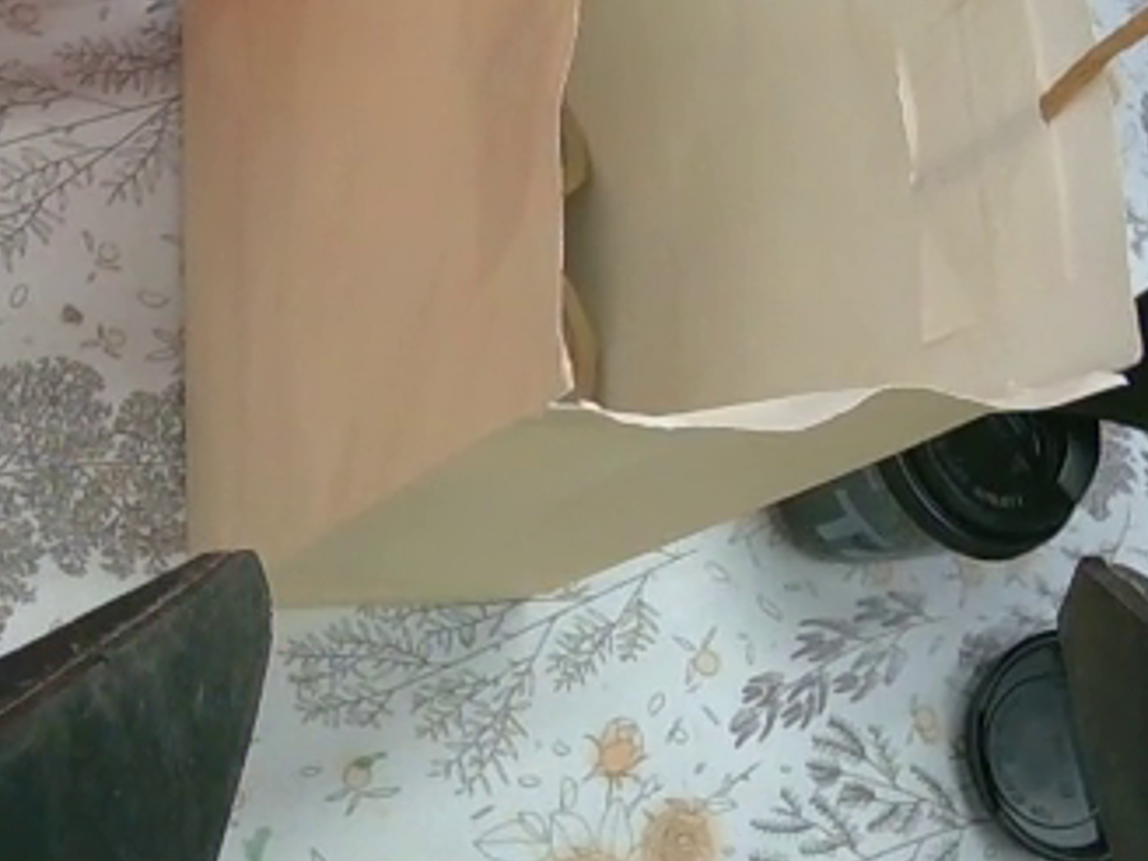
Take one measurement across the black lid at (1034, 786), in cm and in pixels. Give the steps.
Physical span ≈ 7.7 cm
Opposite edges: (1005, 660), (1051, 858)
Span in the image = √((1051 − 1005)² + (858 − 660)²) = 203 px
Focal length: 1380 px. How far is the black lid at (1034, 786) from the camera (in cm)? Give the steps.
Distance = focal length × physical span / span in the image = 1380 × 7.7 / 203 = 52.3 cm
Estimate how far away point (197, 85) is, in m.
0.428
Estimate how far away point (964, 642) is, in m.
0.554
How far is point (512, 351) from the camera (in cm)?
23.4
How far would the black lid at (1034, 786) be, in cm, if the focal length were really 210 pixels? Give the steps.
Distance = focal length × physical span / span in the image = 210 × 7.7 / 203 = 8.0 cm
